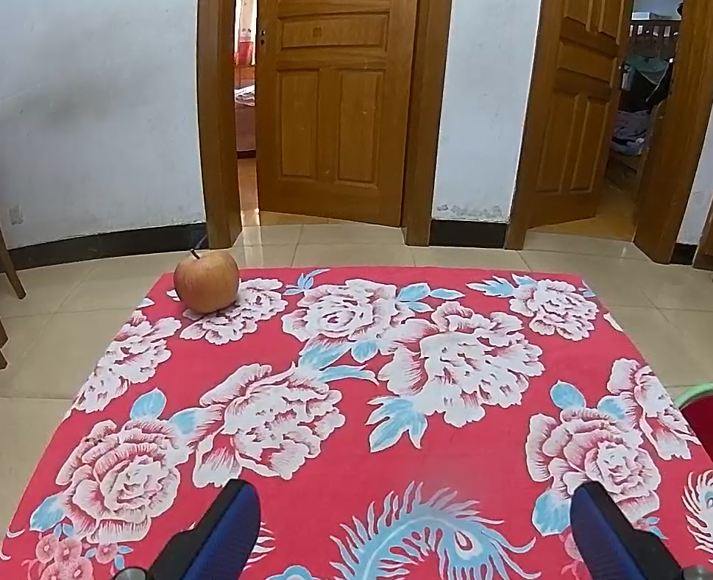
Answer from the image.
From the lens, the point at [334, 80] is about 195.9 centimeters away.
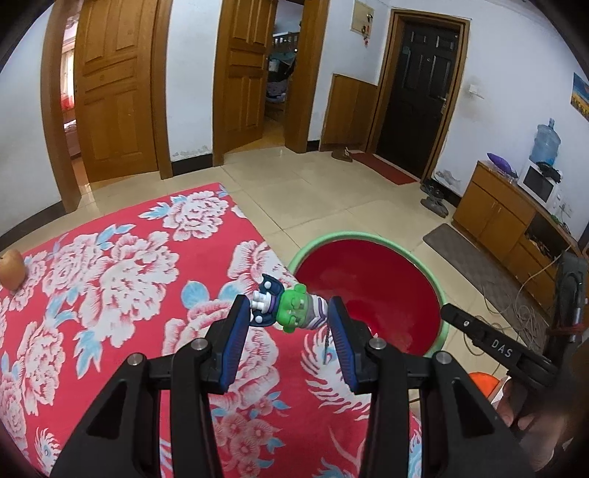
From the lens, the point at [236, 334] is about 8.8 centimeters away.
